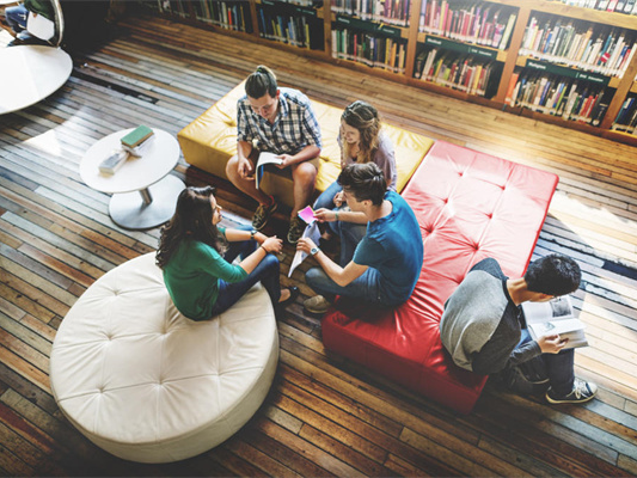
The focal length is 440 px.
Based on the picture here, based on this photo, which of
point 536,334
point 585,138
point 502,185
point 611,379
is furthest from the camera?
point 585,138

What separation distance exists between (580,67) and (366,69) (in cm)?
207

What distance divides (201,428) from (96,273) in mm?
1657

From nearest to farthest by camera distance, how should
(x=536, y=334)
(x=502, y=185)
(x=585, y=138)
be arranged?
1. (x=536, y=334)
2. (x=502, y=185)
3. (x=585, y=138)

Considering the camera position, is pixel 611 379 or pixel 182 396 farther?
pixel 611 379

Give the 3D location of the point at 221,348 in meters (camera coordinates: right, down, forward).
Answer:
(-0.51, 0.58, 2.31)

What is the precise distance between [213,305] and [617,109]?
378 centimetres

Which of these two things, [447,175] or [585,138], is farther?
[585,138]

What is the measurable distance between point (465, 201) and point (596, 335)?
3.86ft

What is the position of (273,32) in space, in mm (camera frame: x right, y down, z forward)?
(-529, -2410, 5102)

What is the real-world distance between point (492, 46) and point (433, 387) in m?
3.21

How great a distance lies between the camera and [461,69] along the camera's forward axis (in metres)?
4.24

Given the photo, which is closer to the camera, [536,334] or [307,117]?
[536,334]

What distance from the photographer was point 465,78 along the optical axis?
14.1 feet

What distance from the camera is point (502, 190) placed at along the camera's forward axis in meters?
3.03

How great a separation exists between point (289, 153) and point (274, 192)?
376mm

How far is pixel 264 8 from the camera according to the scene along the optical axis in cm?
496

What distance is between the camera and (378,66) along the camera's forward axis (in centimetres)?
469

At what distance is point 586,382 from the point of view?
8.04ft

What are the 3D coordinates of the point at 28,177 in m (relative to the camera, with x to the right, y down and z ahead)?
(-2.52, -0.53, 3.83)

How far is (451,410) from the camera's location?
2.46m

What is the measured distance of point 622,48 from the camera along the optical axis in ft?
11.3

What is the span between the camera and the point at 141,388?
219 cm
